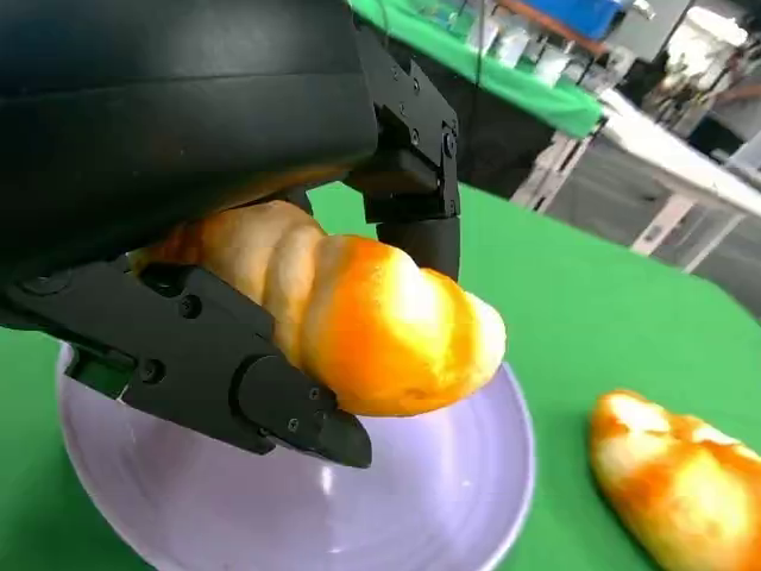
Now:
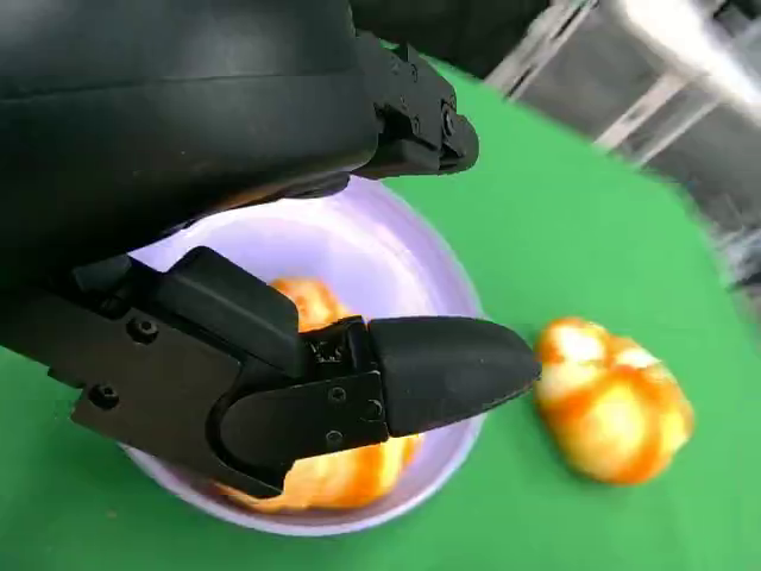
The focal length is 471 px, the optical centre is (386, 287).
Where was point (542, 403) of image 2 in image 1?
[610, 489]
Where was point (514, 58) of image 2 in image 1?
[526, 190]
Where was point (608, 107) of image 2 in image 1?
[625, 240]
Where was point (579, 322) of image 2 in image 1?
[635, 395]
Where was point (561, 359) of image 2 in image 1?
[623, 430]
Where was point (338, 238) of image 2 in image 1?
hidden
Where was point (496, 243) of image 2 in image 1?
[528, 324]
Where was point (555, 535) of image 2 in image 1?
out of view
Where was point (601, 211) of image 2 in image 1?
[636, 299]
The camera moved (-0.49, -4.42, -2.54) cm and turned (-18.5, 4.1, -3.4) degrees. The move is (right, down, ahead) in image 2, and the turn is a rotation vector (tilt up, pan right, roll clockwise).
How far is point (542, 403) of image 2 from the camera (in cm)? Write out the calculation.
In image 1: (610, 489)
Lens distortion: small
Without the rotation = (610, 489) rotated by (18.5, -4.1, 3.4) degrees = (547, 333)
Disparity in y = 333 - 403 = -70 px
Pixels from centre = 333 - 287 = 46 px
Depth = (focal length * move down - pixels from centre * move ahead) / disparity = (471 * (-4.42) - 46 * (-2.54)) / (-70) = (-2081.82 - (-116.84)) / (-70) = -1964.98 / (-70) = 28.1 cm
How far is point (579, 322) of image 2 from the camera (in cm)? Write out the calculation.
In image 1: (635, 395)
Lens distortion: small
Without the rotation = (635, 395) rotated by (18.5, -4.1, 3.4) degrees = (586, 253)
Disparity in y = 253 - 322 = -69 px
Pixels from centre = 253 - 287 = -34 px
Depth = (focal length * move down - pixels from centre * move ahead) / disparity = (471 * (-4.42) - (-34) * (-2.54)) / (-69) = (-2081.82 - 86.36) / (-69) = -2168.18 / (-69) = 31.4 cm
